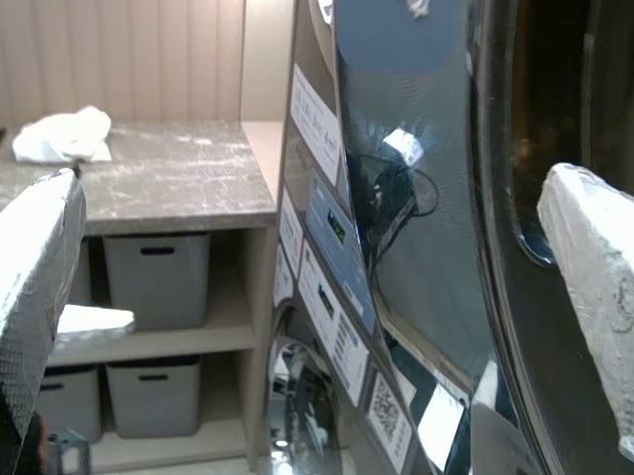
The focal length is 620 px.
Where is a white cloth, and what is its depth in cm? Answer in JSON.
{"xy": [60, 139], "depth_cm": 147.1}
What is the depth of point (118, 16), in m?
1.553
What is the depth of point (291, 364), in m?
1.217
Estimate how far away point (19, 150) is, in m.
1.461
